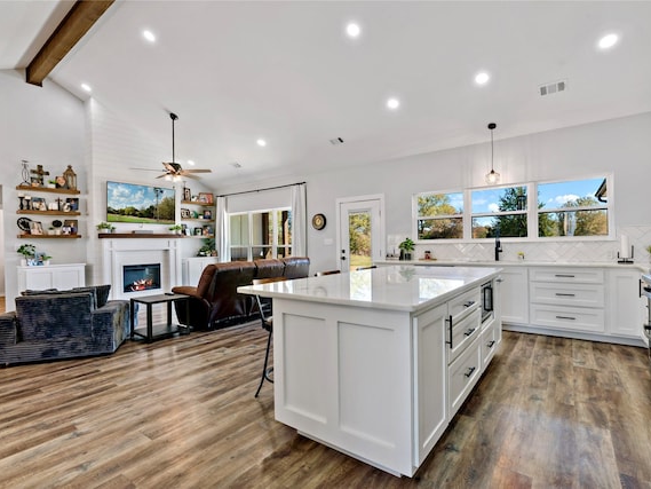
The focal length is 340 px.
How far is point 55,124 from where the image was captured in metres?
6.77

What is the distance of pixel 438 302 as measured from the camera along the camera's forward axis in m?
1.80

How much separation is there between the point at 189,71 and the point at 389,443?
5415 millimetres

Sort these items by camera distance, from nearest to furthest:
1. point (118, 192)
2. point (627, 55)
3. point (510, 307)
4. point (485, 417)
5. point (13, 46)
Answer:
point (485, 417) < point (627, 55) < point (510, 307) < point (13, 46) < point (118, 192)

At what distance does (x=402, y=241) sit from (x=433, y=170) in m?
1.29

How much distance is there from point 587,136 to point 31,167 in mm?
9164

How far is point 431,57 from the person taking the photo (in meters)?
3.84

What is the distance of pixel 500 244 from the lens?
16.6ft

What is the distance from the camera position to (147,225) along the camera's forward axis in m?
7.79

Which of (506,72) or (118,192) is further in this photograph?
(118,192)

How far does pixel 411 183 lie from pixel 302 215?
8.07 feet

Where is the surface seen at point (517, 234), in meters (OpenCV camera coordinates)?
(2.81, -0.15, 5.00)

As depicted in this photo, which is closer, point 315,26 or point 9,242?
point 315,26

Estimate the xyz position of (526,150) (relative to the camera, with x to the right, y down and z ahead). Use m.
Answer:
(2.84, -1.32, 4.83)

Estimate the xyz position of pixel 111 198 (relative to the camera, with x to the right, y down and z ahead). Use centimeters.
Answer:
(-443, -95, 714)

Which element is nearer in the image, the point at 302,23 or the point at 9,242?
the point at 302,23

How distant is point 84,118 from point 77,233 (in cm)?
236

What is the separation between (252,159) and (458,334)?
20.0ft

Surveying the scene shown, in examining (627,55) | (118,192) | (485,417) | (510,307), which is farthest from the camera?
(118,192)

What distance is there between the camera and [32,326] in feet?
11.6

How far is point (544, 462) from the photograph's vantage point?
1843 mm

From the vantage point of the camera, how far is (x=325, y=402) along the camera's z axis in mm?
1938

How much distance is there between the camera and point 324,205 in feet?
23.1
